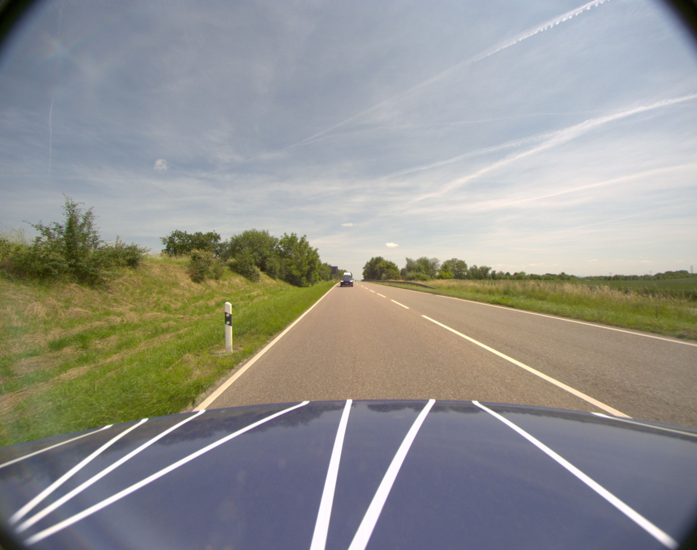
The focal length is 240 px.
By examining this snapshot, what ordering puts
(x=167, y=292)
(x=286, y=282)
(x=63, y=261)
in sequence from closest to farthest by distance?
(x=63, y=261)
(x=167, y=292)
(x=286, y=282)

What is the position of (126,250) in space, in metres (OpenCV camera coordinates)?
(-9.79, -1.18, 10.73)

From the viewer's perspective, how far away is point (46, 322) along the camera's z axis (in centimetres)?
602

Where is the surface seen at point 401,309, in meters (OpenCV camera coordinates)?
(2.34, 1.45, 11.22)

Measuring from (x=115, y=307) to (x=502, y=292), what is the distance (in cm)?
1791

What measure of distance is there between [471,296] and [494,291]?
150 centimetres

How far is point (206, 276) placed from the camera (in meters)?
14.5

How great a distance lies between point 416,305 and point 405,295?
20.8 feet

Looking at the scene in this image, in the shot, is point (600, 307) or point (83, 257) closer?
point (83, 257)

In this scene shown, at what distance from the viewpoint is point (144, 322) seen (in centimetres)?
810

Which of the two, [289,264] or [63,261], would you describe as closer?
[63,261]

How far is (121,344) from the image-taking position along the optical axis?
6.38 m

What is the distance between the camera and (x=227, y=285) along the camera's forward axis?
54.6 feet

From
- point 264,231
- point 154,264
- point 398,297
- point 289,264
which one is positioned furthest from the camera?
point 264,231

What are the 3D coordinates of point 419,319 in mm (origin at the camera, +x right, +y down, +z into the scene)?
(2457, 1488, 8672)

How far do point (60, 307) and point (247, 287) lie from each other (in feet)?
39.5

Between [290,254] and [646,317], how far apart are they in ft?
118

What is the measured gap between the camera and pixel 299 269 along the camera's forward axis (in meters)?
34.7

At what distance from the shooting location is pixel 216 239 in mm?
41553

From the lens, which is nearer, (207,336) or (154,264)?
(207,336)

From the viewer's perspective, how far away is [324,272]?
76.4 m

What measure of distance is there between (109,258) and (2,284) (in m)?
2.33

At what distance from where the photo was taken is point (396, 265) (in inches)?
2693
